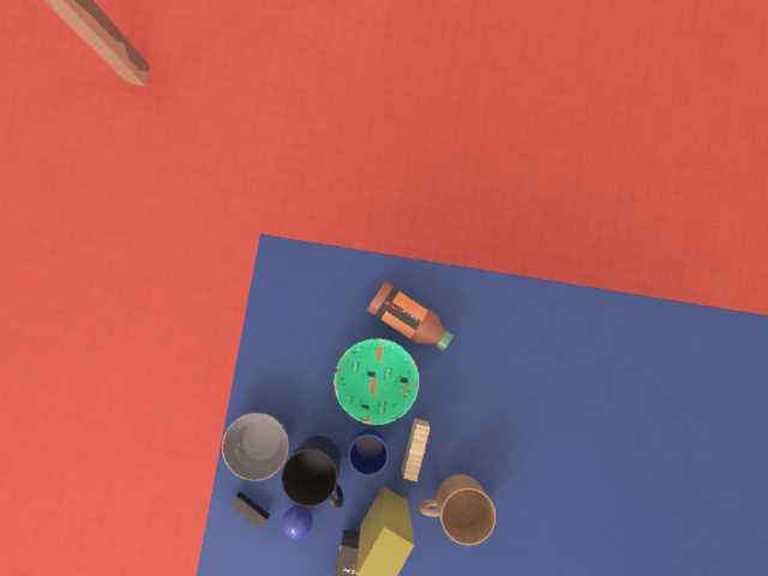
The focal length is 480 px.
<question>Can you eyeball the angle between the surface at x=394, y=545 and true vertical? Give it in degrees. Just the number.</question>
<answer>90</answer>
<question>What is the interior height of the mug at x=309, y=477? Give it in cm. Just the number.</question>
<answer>9.6</answer>
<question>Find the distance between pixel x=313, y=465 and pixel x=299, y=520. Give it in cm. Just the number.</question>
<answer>8.4</answer>
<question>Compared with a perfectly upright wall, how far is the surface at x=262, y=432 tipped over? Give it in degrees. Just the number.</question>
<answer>90</answer>
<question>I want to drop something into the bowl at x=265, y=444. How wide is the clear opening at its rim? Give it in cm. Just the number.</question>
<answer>10.1</answer>
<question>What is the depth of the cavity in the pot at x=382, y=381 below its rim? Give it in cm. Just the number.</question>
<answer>6.2</answer>
